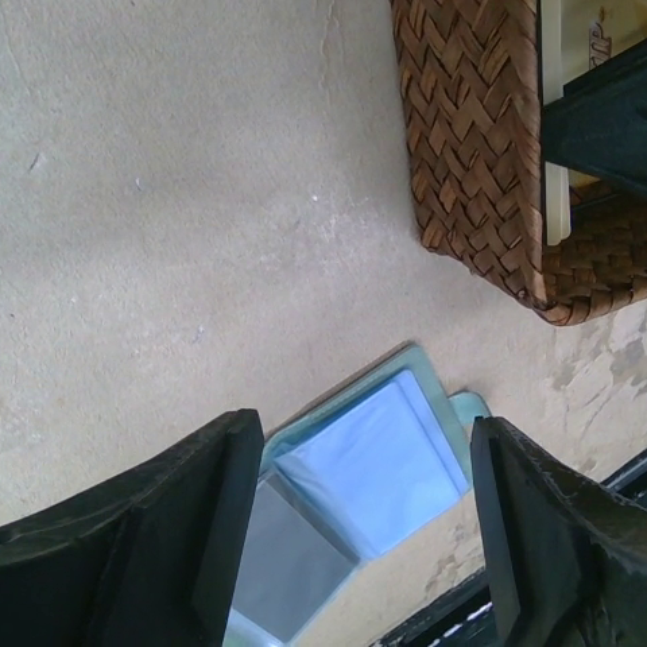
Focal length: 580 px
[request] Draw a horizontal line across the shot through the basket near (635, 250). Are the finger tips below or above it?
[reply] below
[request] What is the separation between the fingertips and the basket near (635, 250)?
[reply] 5.1 inches
